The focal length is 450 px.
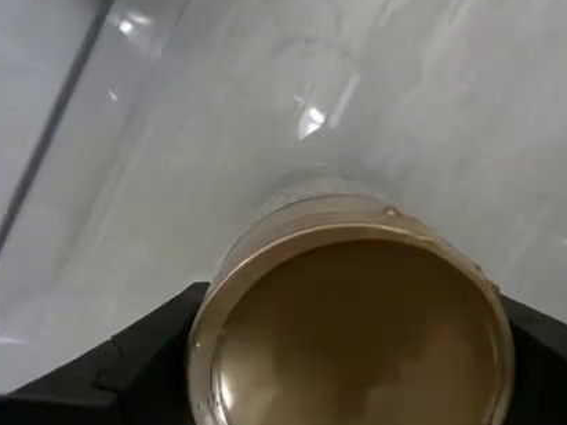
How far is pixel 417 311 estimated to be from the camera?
0.077m

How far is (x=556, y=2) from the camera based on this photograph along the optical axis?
0.595ft

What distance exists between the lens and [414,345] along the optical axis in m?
0.078

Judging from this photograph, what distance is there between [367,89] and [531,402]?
0.444 feet

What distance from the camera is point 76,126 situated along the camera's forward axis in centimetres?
17.5

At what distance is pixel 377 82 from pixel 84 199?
126mm

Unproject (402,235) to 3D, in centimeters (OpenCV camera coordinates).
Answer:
(2.0, 0.4, 7.3)

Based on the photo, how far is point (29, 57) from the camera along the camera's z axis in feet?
0.558

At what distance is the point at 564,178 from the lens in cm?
19.2

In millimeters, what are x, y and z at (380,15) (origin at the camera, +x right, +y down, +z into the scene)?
(38, -78, 177)

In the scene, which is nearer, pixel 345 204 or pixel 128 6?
pixel 345 204

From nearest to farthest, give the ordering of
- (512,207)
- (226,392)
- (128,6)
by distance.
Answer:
(226,392)
(128,6)
(512,207)

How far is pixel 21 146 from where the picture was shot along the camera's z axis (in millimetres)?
175

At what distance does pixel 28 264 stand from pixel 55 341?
3.5cm

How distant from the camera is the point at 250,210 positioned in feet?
0.607

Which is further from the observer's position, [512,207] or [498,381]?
[512,207]

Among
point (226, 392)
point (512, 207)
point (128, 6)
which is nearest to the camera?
point (226, 392)

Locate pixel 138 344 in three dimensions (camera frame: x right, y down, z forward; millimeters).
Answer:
(-24, 22, 73)

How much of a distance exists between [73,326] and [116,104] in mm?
93

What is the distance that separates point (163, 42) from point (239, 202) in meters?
0.068

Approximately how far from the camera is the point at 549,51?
0.184 metres

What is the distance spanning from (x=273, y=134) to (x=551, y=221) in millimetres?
129
